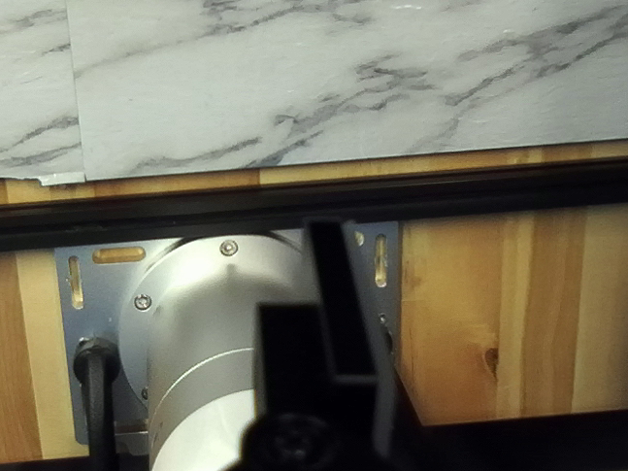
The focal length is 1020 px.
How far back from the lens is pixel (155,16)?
About 50.1 cm.
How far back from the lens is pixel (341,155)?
About 54.4 cm.
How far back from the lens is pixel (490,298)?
About 59.2 cm.
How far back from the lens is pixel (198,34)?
About 50.8 cm.
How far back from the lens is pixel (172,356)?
About 46.8 cm.
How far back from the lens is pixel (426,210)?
About 55.6 cm.
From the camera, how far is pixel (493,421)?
About 62.6 cm.
